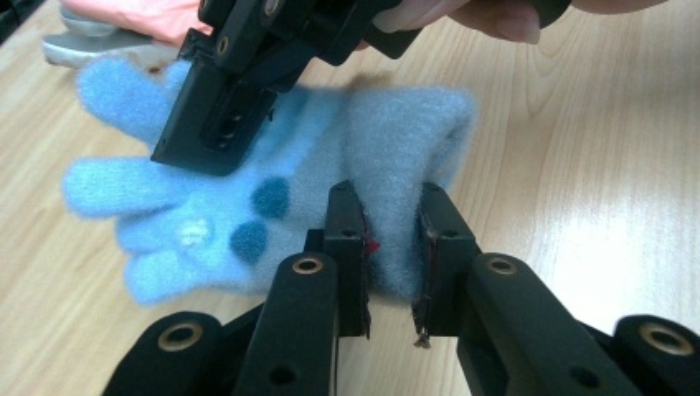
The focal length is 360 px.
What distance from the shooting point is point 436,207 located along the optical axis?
0.285 feet

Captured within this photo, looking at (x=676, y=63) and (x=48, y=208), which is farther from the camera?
(x=48, y=208)

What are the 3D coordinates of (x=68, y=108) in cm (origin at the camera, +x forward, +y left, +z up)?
(28.1, 22.2, 7.1)

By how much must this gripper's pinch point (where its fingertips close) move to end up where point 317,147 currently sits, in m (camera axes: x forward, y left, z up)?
(0.014, 0.022, 0.024)

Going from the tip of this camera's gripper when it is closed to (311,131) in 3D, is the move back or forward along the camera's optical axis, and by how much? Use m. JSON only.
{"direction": "forward", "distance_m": 0.020}

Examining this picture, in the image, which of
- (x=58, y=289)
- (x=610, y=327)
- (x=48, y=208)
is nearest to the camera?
(x=610, y=327)

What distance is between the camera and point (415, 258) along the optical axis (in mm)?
85

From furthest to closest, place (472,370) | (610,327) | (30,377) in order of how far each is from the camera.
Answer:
(30,377) > (610,327) > (472,370)

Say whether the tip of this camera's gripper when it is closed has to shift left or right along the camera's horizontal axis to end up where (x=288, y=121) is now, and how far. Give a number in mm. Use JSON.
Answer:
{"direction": "left", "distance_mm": 34}

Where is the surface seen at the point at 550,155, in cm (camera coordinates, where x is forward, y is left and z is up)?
(18.4, -10.5, 2.2)

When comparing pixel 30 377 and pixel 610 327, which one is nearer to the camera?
pixel 610 327

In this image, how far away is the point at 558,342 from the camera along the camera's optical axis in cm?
5.2

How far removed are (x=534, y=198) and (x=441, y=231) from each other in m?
0.124

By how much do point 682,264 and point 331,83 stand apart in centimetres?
20.4

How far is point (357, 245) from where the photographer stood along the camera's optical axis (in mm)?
74

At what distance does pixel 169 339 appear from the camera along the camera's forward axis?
0.191ft

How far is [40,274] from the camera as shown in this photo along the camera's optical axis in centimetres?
21.6

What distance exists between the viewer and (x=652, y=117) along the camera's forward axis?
0.597ft

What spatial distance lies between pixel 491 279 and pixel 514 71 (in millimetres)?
185

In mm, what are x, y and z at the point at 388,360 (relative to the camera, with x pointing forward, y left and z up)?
(158, -18, -72)

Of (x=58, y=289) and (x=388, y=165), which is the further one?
(x=58, y=289)

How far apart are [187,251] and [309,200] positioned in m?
0.055

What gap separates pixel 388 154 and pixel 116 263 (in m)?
0.193

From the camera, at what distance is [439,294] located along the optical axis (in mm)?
76

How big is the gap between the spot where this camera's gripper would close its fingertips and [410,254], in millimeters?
28

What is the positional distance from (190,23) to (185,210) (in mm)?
157

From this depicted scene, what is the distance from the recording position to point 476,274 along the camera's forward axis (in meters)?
0.069
